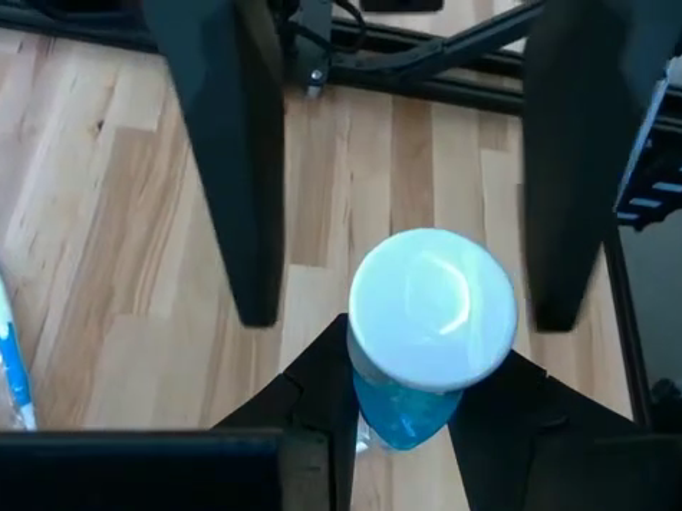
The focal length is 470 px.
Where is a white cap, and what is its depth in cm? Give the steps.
Pixel: (431, 289)
Edge pixels: (349, 310), (516, 310)
Size in pixels = 516 - 349 = 167 px
Actual size ≈ 2.3 cm
Distance from the camera = focal length × actual size / size in pixels = 470 × 2.3 / 167 = 6.5 cm
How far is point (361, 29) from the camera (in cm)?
48.2
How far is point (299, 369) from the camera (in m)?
0.076
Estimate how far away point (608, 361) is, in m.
0.425
